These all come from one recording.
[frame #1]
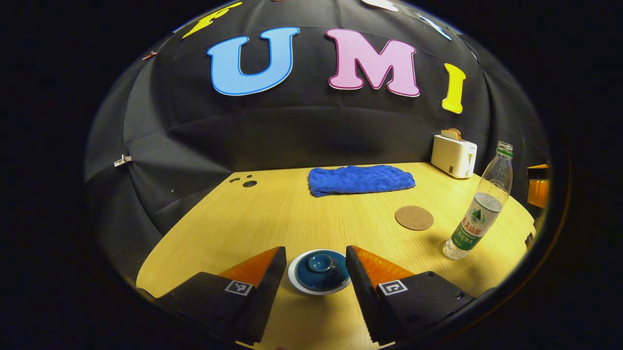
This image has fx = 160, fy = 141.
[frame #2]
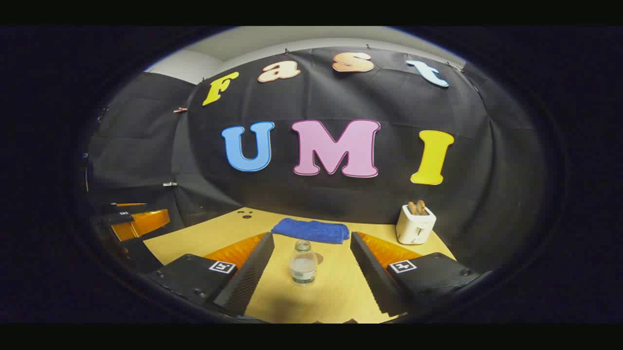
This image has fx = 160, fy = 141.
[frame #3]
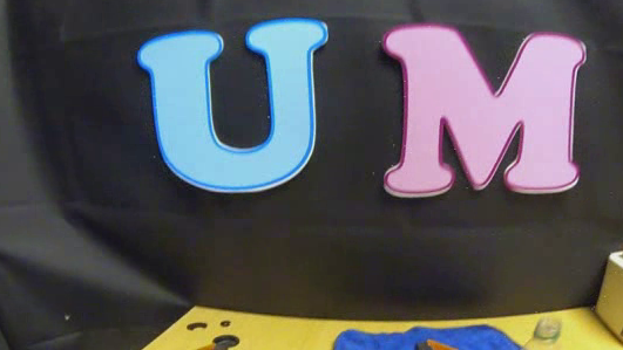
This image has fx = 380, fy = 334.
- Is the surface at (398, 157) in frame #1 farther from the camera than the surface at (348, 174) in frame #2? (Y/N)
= N
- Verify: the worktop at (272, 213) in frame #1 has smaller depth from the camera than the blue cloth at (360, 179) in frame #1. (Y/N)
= Y
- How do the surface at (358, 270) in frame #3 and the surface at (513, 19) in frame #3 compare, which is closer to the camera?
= surface at (513, 19) in frame #3
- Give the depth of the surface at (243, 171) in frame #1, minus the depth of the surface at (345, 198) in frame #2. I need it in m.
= -0.13
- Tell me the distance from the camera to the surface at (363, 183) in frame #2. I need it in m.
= 0.70
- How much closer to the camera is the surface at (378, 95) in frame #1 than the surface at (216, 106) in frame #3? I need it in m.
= 0.17
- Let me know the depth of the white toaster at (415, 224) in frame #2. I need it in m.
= 0.52
